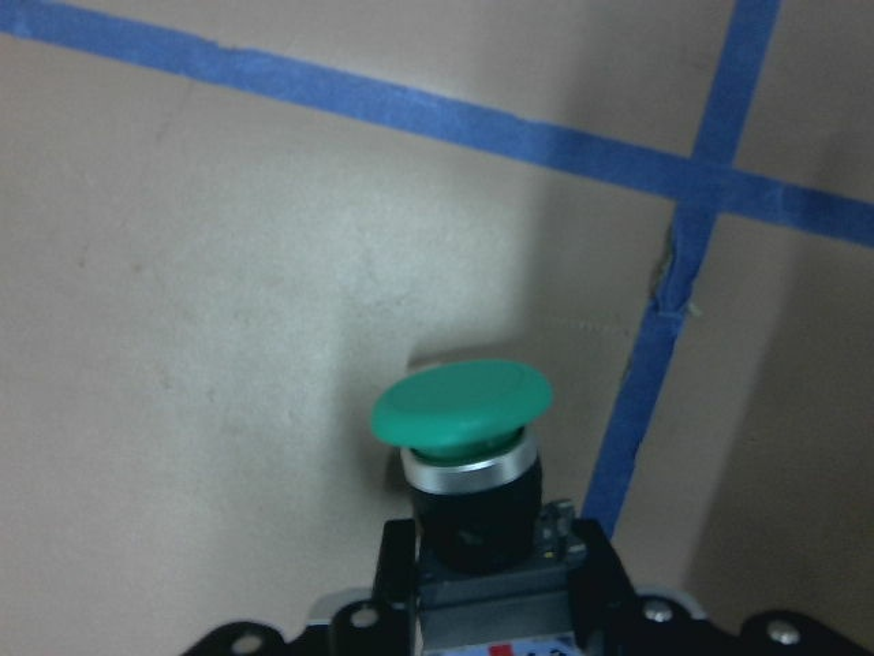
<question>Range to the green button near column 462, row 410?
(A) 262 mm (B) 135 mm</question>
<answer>B</answer>
